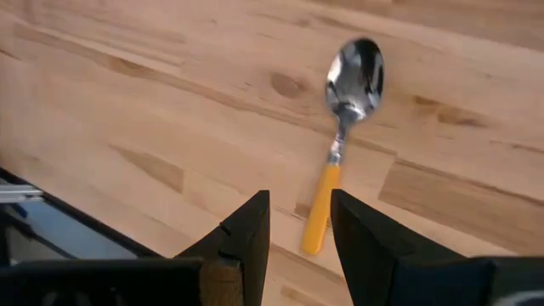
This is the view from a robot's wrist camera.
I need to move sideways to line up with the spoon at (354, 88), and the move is 4.5 cm to the right.
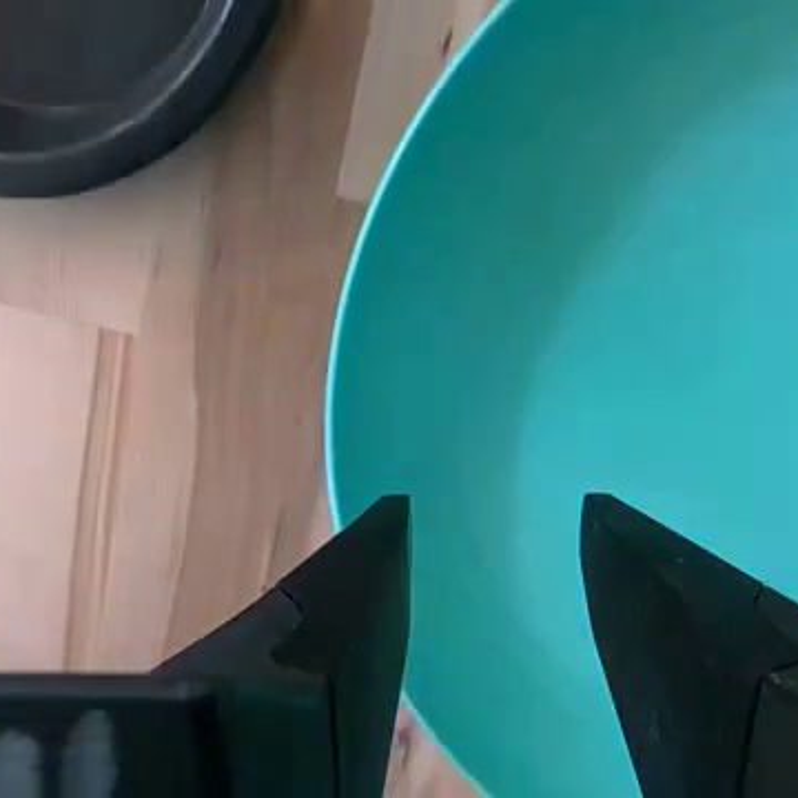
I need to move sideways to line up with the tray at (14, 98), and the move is 12.2 cm to the left.
